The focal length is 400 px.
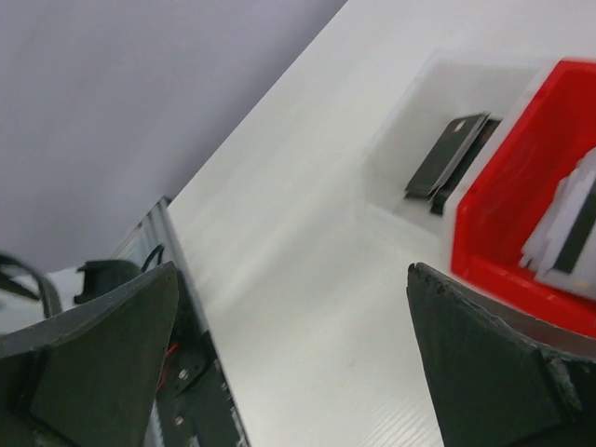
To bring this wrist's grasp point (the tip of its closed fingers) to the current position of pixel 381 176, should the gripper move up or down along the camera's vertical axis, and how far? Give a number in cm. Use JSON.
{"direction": "up", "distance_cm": 6.6}

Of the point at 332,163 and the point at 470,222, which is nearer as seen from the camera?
the point at 470,222

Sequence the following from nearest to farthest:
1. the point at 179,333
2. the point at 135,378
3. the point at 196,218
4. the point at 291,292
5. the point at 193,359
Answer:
the point at 135,378 → the point at 291,292 → the point at 193,359 → the point at 179,333 → the point at 196,218

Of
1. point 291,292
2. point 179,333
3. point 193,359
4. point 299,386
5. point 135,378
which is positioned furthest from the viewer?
point 179,333

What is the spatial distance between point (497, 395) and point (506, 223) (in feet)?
0.913

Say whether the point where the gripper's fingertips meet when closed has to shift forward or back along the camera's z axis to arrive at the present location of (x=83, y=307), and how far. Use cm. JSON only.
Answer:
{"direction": "back", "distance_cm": 4.9}

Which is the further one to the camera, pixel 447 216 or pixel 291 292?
pixel 291 292

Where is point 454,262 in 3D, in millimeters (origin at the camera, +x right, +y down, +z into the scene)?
(127, 31, 327)

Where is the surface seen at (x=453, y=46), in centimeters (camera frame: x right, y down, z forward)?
(18.9, -21.7, 49.1)

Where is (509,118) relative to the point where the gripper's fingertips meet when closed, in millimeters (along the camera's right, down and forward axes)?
(167, -99, 163)

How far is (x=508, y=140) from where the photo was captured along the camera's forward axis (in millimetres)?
304

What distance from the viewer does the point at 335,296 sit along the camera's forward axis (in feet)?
1.418

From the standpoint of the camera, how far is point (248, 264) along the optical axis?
1.790 ft

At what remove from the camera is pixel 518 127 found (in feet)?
0.996

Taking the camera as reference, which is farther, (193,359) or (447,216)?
(193,359)

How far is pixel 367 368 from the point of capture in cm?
37.4

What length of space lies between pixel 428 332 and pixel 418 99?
12.93 inches

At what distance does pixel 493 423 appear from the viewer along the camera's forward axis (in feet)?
0.281

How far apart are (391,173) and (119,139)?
511mm

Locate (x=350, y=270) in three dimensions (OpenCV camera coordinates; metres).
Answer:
(0.057, 0.051, 0.437)

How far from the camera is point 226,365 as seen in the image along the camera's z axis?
48.6cm

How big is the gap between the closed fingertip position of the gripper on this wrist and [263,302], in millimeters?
358

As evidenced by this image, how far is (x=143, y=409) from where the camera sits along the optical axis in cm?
11.6

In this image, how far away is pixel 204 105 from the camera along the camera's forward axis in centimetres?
73.6

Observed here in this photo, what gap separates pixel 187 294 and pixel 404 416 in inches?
14.32

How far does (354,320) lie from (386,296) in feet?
0.133

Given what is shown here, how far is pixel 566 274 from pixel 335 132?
1.128 feet
